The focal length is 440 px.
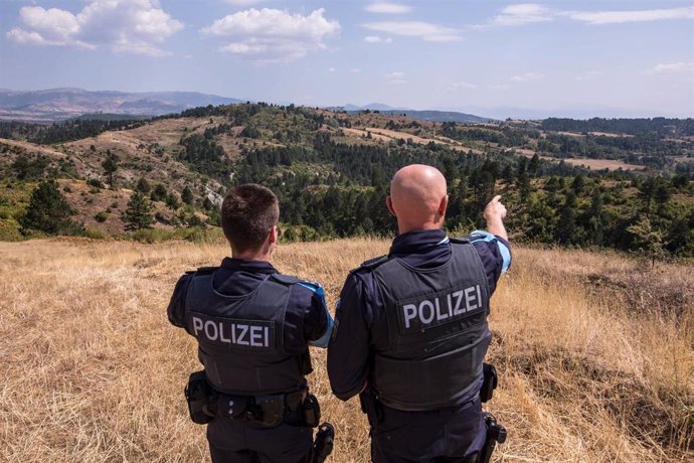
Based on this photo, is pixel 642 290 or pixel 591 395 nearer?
pixel 591 395

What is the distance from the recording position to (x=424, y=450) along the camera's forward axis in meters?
2.14

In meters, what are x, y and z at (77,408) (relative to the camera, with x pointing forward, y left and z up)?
(3.95, 2.43, -1.59)

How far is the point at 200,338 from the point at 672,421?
11.7 feet

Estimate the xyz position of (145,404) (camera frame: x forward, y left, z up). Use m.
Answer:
(3.90, 1.80, -1.54)

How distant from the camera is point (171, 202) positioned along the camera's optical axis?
6053 cm

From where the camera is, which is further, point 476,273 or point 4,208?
point 4,208

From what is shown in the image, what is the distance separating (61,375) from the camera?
4492 mm

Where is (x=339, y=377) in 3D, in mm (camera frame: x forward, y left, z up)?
(2160, 37, -723)

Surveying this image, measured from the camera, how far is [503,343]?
4.82 m

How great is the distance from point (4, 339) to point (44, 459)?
9.43ft

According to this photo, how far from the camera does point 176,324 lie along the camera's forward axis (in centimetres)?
260

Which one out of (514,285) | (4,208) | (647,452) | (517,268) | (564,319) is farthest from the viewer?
(4,208)

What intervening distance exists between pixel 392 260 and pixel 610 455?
239 cm

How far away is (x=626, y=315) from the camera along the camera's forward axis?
545cm

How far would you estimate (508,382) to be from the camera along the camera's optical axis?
163 inches

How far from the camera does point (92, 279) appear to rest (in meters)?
8.29

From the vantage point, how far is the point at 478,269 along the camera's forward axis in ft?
7.34

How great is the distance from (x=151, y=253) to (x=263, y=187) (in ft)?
34.5

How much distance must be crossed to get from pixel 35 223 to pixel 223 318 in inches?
1456

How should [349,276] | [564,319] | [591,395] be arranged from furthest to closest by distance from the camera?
[564,319]
[591,395]
[349,276]

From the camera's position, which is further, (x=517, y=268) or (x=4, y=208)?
(x=4, y=208)

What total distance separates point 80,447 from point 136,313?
302 centimetres
